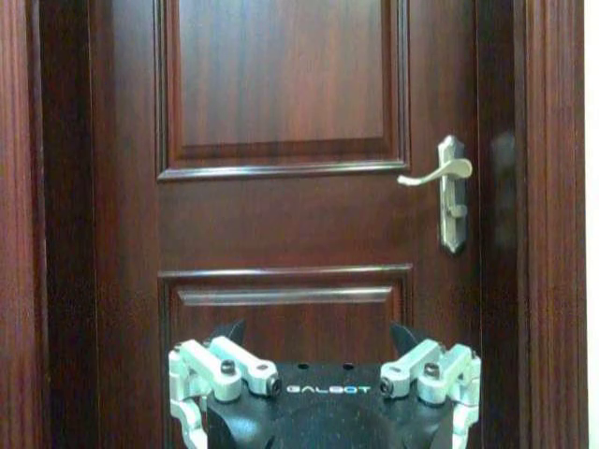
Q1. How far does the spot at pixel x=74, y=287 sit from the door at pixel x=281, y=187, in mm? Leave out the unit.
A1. 354

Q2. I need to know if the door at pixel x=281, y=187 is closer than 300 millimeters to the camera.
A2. no

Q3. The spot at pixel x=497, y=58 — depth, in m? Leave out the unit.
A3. 0.460

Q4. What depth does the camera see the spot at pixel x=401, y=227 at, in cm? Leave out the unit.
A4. 51.6

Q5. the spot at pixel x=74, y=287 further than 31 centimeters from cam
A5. yes

